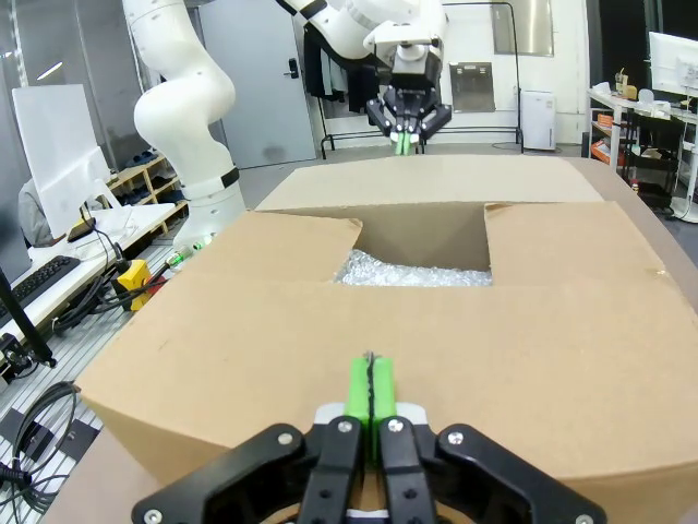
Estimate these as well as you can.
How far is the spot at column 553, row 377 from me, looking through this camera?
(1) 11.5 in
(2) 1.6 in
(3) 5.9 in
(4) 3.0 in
3
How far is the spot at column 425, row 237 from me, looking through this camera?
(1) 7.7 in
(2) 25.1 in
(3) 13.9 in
3
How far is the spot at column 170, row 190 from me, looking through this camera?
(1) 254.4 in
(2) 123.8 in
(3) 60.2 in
2
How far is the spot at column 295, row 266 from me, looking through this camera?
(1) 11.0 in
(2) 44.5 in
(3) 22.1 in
1
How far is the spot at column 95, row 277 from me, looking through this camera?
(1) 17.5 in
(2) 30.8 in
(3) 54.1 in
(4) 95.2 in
2
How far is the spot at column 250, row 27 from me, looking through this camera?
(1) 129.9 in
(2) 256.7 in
1
